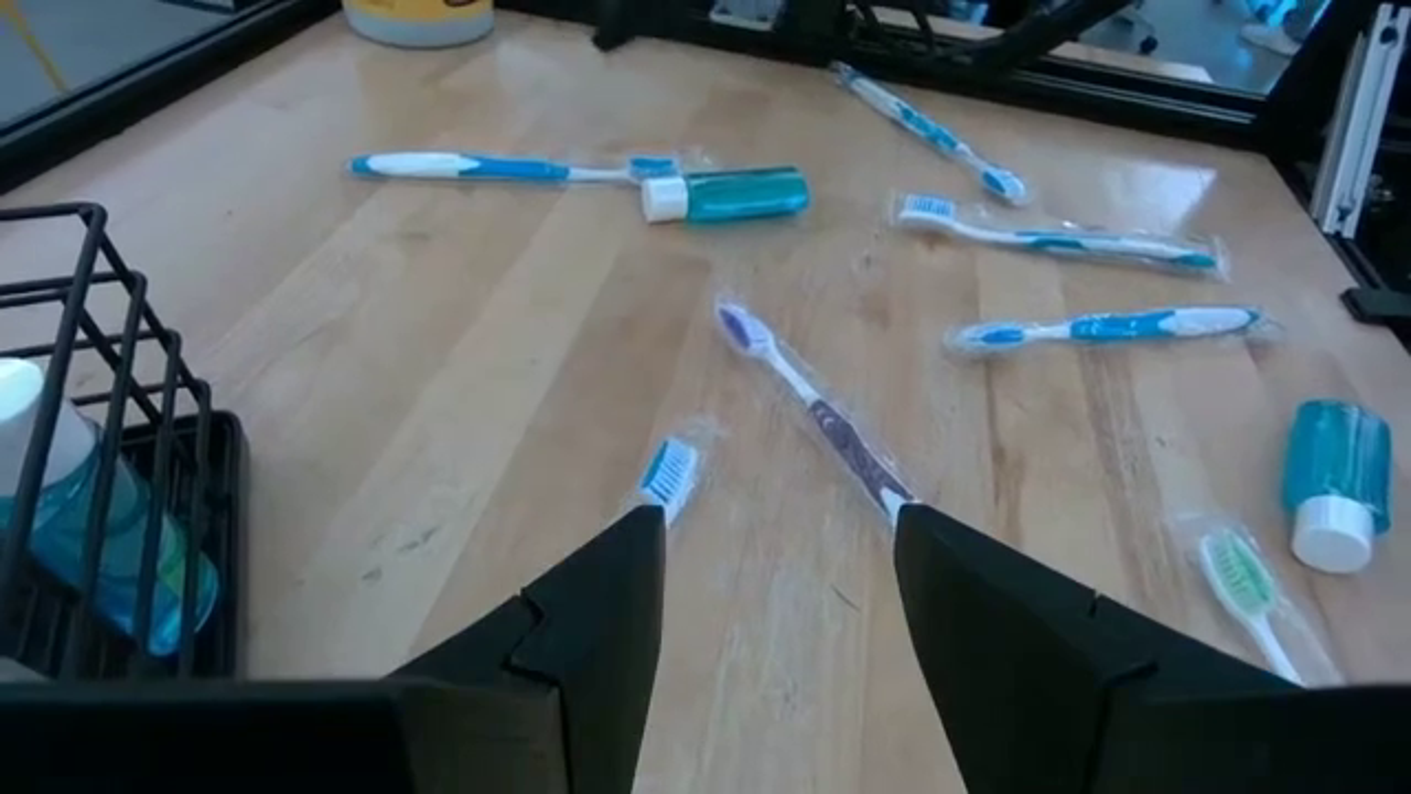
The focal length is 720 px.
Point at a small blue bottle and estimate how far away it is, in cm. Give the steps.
Location: (713, 197)
Edge pixels: (642, 202), (807, 190)
Apparent span = sqrt((807 - 642)**2 + (202 - 190)**2) = 165 px
Actual span ~ 9.3 cm
Depth = focal length * actual span / apparent span = 720 * 9.3 / 165 = 40.6 cm
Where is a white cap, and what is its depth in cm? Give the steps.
Location: (1334, 530)
Edge pixels: (1332, 497), (1332, 572)
Apparent span = 572 - 497 = 75 px
Actual span ~ 2.8 cm
Depth = focal length * actual span / apparent span = 720 * 2.8 / 75 = 26.9 cm
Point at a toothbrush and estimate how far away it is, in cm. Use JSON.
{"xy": [1002, 179], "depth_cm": 44.6}
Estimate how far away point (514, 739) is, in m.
0.049
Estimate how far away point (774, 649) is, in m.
0.231
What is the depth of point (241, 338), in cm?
30.2
